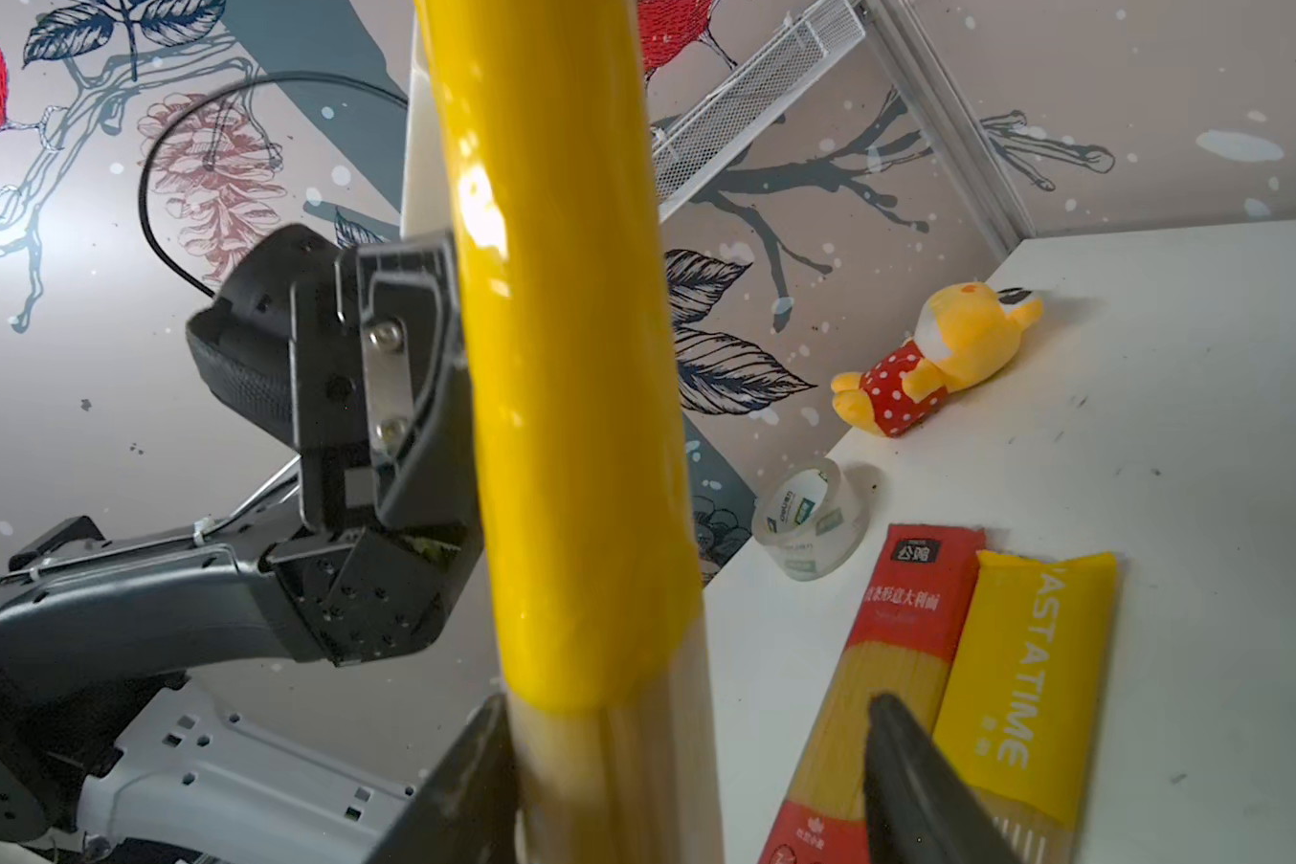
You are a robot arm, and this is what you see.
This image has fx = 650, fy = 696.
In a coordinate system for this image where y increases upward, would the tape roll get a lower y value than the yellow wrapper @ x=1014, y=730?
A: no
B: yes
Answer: A
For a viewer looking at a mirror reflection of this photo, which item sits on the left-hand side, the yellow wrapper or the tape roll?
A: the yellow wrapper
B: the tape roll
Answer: A
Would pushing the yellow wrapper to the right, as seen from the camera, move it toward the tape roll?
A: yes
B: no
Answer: B
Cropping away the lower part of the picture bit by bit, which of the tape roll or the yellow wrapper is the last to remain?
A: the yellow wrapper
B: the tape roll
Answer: B
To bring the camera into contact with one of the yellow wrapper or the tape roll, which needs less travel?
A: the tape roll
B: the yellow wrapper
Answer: B
